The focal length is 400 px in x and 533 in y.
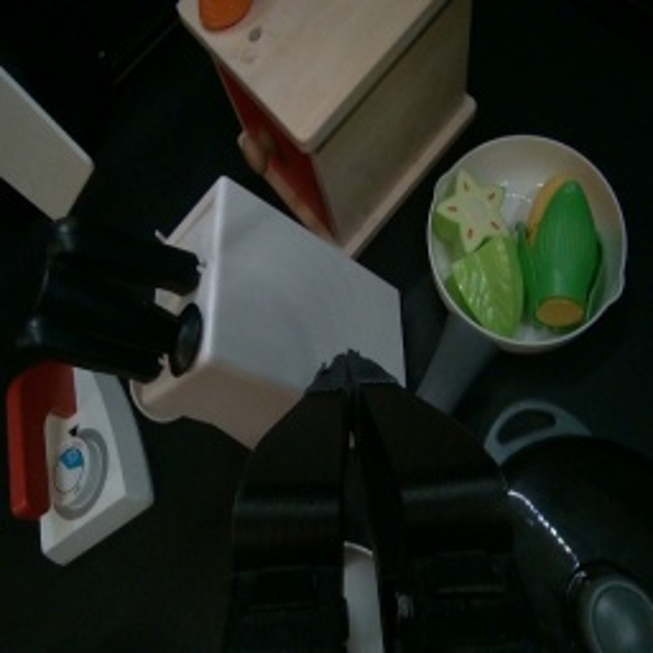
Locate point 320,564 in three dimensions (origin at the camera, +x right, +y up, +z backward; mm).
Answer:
(-2, -32, -71)

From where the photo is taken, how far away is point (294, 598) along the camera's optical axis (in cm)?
6.8

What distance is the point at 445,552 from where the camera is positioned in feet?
0.233

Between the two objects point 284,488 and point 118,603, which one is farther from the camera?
point 118,603

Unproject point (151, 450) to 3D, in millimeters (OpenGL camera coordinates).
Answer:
(-127, -68, -287)

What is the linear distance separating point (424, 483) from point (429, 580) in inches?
0.48

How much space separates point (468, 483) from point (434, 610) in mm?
17

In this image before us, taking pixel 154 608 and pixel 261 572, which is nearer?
pixel 261 572

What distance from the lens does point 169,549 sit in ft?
0.858

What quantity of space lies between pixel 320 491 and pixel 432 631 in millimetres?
25

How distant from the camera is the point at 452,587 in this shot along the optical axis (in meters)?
0.068

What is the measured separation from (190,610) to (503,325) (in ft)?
0.746

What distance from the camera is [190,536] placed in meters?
0.262

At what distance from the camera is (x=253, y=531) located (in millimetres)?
71

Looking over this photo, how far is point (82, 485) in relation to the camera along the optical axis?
0.841ft

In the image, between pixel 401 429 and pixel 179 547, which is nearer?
pixel 401 429

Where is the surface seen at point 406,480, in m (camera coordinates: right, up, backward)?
(0.015, -0.022, -0.074)

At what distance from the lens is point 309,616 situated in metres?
0.066

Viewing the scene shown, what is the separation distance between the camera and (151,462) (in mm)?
284

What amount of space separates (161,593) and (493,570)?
247 mm
